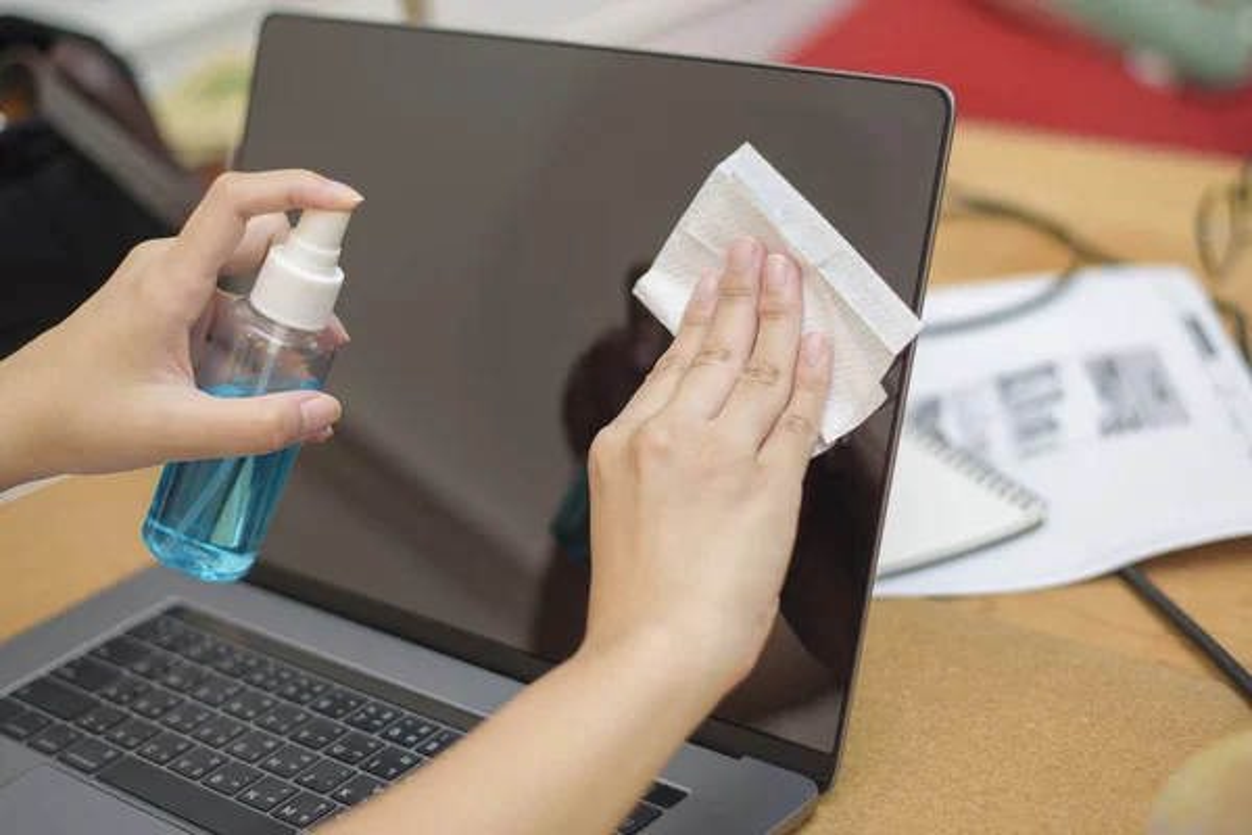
Query: Work out how far the white pump nozzle at 303,272 is from the folded paper towel at 821,268.
Result: 15.7 cm
Query: How far is the white pump nozzle at 303,272 from me, looking through this camera?
Result: 60.0 cm
Query: camera distance: the folded paper towel at 821,268 less than the spiral notebook at 948,504?
Result: yes
